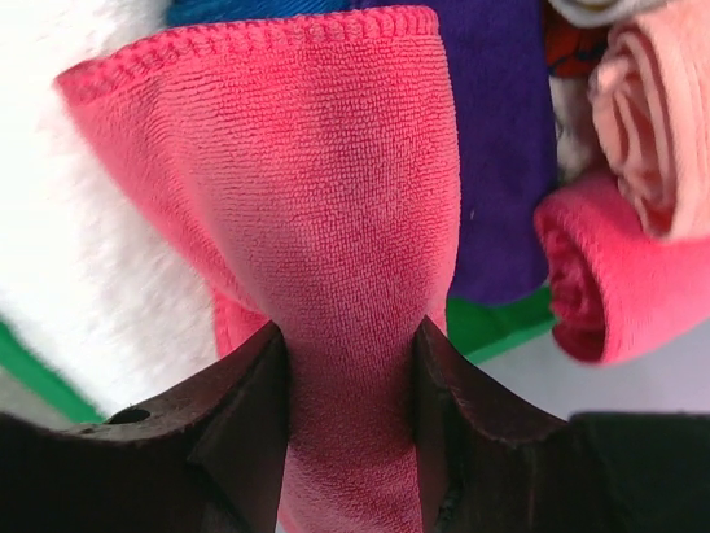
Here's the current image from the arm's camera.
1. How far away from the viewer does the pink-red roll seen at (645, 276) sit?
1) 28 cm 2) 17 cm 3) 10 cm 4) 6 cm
2
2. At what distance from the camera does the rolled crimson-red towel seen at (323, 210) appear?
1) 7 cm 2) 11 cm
2
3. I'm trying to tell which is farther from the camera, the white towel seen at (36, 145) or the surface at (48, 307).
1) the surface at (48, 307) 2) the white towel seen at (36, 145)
1
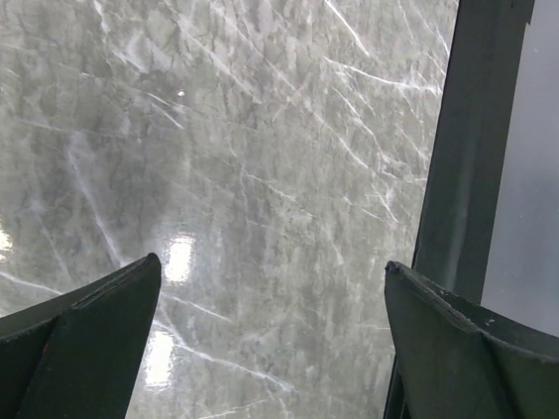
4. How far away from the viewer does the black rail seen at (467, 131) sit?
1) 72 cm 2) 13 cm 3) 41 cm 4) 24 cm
3
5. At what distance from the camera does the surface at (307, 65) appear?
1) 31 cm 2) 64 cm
1
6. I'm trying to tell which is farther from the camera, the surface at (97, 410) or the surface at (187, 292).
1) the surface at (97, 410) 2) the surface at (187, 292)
2
